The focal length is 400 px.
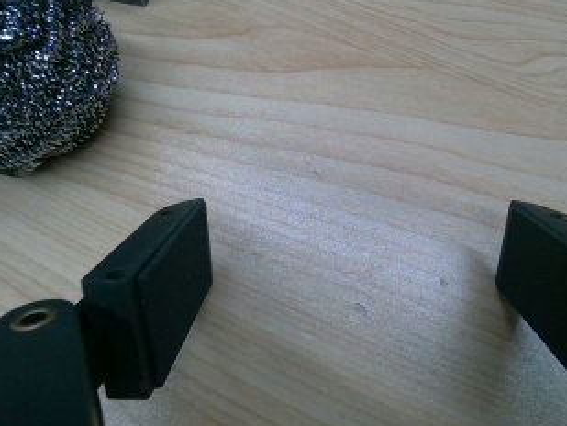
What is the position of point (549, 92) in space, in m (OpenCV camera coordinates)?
(0.091, -0.041, 0.128)

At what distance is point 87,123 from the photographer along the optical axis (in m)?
0.117

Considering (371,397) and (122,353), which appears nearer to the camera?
(122,353)

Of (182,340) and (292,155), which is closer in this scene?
(182,340)

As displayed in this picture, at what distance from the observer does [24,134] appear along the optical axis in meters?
0.106

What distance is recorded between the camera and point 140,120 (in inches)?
5.26

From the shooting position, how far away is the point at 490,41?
0.460 ft

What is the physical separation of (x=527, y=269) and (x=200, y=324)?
7.6 cm

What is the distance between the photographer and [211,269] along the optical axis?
0.107 metres

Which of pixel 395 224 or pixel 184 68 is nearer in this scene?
pixel 395 224

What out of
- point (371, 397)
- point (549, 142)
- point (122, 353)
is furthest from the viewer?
point (549, 142)

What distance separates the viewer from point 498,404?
0.087 meters

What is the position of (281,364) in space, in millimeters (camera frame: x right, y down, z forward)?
(0, 36, 96)

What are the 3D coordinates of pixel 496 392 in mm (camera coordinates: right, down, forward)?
(50, 42, 89)

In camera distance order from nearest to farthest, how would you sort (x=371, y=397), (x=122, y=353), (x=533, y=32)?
(x=122, y=353) < (x=371, y=397) < (x=533, y=32)

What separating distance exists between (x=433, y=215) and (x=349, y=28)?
81 millimetres

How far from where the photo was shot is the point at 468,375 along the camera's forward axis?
0.298 ft

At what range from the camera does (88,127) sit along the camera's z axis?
0.119 m

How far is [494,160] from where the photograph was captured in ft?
0.384

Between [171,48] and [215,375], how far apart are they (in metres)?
0.113

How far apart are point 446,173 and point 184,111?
0.282ft

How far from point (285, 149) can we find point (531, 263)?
7.5 centimetres
